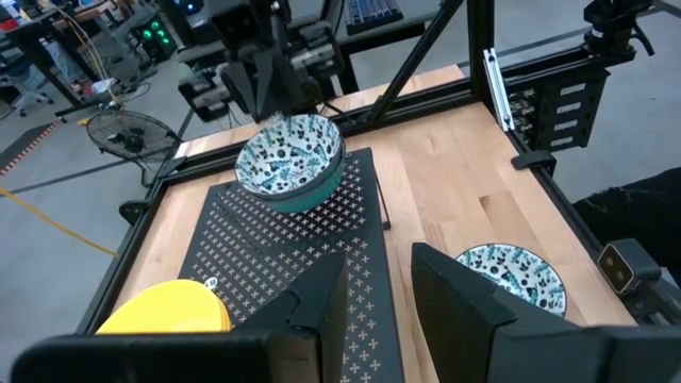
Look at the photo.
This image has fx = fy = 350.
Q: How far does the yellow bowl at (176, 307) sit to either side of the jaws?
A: The lateral shift required before the jaws line up with the yellow bowl at (176, 307) is 14.5 cm to the left.
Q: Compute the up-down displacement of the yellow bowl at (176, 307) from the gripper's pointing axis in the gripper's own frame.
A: In the eye-in-hand camera, the up/down gap between the gripper's aim and the yellow bowl at (176, 307) is 12.4 cm down.
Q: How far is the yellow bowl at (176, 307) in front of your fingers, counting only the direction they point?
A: The remaining forward travel before the fingers are even with the yellow bowl at (176, 307) is 13.0 cm.
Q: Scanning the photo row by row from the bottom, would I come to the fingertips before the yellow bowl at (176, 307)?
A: No.
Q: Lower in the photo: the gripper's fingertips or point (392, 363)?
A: Point (392, 363) is lower in the photo.
